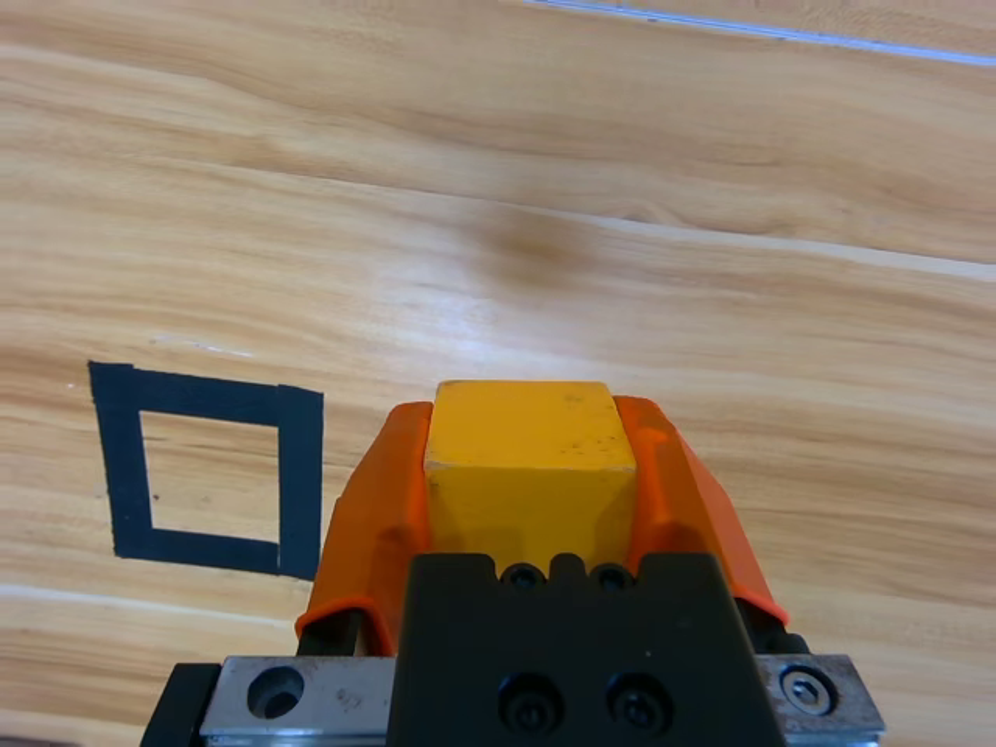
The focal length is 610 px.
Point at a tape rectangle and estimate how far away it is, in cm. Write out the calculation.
Pixel: (204, 469)
Endpoints: (104, 458), (320, 484)
Apparent size = √((320 − 104)² + (484 − 458)²) = 218 px
Actual size ≈ 10.0 cm
Depth = focal length × actual size ÷ apparent size = 610 × 10.0 ÷ 218 = 28.0 cm
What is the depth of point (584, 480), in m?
0.12
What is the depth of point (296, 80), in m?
0.21
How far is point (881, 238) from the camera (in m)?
0.23
